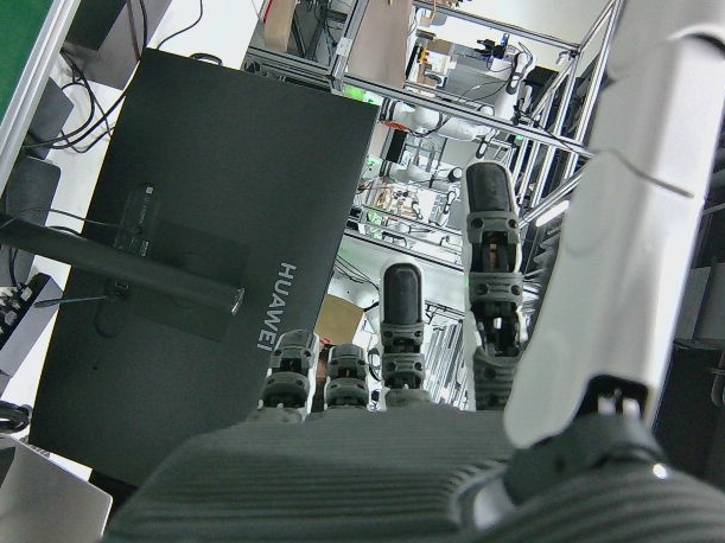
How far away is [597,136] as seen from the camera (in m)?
0.080

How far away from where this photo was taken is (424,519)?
0.067 meters

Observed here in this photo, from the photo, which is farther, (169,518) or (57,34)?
(57,34)

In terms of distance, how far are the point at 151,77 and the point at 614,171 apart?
0.723 m

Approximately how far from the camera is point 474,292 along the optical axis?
7.06 inches

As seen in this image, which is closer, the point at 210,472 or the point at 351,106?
the point at 210,472

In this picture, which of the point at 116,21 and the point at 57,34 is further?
the point at 116,21

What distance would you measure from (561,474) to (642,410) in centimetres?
1.4

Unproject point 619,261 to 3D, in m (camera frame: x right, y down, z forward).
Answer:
(0.034, -0.001, 0.072)

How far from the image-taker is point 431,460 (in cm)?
7.8

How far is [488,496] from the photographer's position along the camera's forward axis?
71 millimetres

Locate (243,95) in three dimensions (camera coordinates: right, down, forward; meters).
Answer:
(-0.145, -0.216, 0.675)

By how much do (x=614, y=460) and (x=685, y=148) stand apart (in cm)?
4.1

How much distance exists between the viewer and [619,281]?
7.1 cm

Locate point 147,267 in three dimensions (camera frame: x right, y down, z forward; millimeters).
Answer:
(-227, -4, 583)

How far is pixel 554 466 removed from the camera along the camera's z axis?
0.223 ft

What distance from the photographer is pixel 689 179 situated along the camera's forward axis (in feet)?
0.233

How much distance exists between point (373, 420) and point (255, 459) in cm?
2.4

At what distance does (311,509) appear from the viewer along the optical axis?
0.229ft

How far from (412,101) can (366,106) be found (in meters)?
1.668

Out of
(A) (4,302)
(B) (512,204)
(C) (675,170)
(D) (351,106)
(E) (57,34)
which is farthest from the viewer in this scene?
(A) (4,302)

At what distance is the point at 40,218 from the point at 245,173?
290 mm

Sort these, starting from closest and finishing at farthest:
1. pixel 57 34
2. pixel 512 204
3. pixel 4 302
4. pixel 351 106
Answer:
1. pixel 512 204
2. pixel 57 34
3. pixel 351 106
4. pixel 4 302
